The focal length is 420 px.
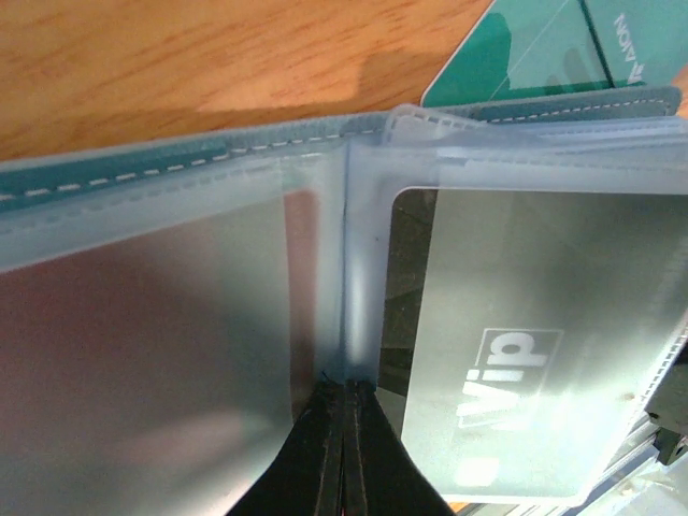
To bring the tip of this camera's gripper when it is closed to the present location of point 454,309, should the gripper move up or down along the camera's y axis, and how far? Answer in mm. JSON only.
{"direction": "up", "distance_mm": 24}

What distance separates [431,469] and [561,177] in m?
0.075

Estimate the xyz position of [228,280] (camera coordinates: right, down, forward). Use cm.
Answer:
(-1.8, 0.4, 6.6)

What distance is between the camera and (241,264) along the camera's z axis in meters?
0.066

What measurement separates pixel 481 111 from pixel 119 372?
0.075m

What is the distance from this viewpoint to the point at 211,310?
0.067m

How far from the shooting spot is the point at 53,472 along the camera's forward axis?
6.7 cm

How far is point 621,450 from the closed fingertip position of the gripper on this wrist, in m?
0.233

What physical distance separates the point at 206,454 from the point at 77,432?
2.5cm

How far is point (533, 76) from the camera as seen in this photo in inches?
3.10

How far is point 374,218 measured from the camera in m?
0.066

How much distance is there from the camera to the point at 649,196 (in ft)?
0.205

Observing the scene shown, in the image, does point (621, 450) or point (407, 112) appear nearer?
point (407, 112)

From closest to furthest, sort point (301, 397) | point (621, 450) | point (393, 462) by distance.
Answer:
point (393, 462), point (301, 397), point (621, 450)

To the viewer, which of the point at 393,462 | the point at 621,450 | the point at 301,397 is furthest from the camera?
the point at 621,450

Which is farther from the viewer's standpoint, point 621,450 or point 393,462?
point 621,450

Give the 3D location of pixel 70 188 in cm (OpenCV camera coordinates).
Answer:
(-3.5, -0.8, 5.3)

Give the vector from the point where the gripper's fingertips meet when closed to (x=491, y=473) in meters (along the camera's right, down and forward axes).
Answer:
(0.036, 0.019, 0.006)

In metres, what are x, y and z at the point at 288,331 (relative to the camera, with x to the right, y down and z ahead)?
(-0.010, 0.014, 0.077)

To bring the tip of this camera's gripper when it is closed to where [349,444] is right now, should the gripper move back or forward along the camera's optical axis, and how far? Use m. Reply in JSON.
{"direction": "back", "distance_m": 0.027}

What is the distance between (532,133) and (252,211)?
0.158 ft

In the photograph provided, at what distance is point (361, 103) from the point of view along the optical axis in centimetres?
6.6

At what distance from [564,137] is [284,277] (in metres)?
0.052

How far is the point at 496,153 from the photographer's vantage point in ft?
0.203

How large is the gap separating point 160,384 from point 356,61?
0.196 feet

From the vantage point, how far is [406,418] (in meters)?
0.091

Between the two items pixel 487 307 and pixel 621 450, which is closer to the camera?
pixel 487 307
